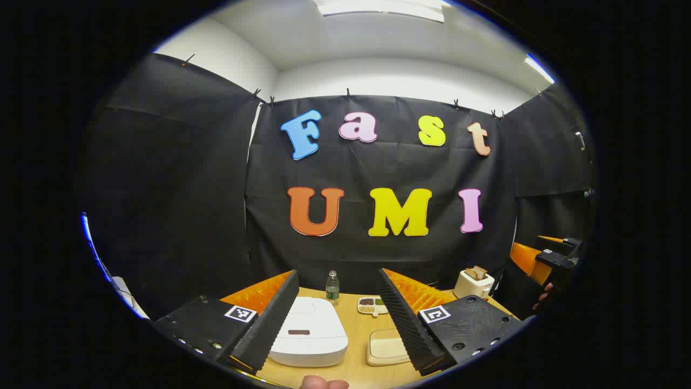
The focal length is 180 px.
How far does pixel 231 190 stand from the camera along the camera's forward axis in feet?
2.578

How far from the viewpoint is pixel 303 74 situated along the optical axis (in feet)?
3.750

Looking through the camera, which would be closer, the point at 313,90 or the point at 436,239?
the point at 436,239

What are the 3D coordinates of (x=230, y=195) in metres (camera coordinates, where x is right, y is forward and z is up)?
(-0.613, 0.782, 0.007)

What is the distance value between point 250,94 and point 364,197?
1063 mm

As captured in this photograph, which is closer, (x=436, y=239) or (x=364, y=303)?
(x=364, y=303)

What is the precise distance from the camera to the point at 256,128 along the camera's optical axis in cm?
95.2

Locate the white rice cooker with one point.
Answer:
[308, 332]

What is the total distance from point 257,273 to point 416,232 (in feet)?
3.132

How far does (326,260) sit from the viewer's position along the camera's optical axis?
0.838 metres

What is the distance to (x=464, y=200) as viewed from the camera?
775mm

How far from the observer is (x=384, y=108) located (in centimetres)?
89.4

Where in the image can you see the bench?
(353, 346)

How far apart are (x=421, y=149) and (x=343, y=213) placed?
571mm

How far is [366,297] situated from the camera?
0.669m

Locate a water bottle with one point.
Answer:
(333, 286)

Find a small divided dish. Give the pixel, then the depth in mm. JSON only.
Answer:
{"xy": [371, 304], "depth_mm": 598}

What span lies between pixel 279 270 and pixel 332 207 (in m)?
0.523

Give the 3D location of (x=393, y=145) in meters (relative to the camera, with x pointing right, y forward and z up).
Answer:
(0.263, 0.861, 0.313)

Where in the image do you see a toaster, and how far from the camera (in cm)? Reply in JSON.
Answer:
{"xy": [473, 282], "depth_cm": 45.2}

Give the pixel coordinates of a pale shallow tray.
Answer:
[386, 346]

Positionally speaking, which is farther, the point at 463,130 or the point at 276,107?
the point at 276,107

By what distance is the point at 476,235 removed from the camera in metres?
0.731
